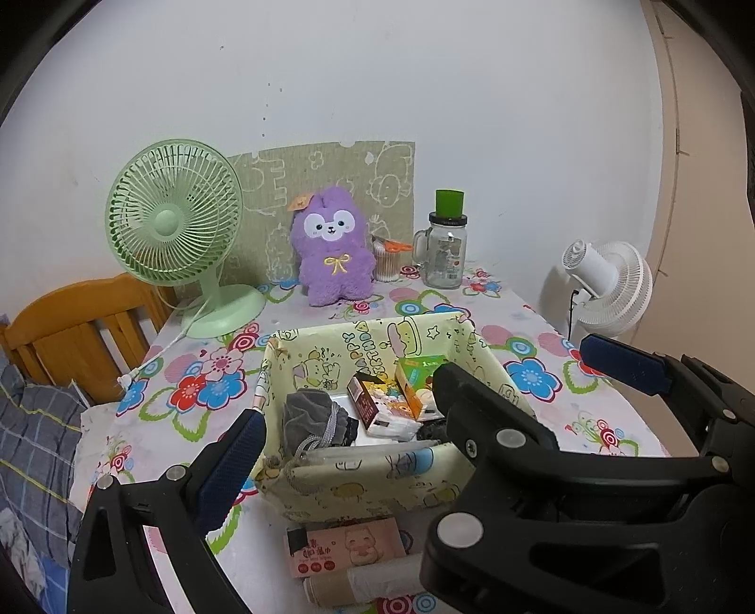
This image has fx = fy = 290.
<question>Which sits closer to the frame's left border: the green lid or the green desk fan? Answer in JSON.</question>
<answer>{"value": "the green desk fan"}</answer>
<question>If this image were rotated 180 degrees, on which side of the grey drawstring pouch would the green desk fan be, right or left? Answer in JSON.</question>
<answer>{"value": "right"}</answer>
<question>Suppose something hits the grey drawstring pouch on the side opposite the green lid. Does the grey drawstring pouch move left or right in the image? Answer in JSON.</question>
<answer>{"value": "right"}</answer>
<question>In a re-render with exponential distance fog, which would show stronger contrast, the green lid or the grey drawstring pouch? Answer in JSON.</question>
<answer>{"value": "the grey drawstring pouch"}</answer>
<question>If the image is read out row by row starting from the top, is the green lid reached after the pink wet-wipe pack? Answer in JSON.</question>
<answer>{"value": "no"}</answer>
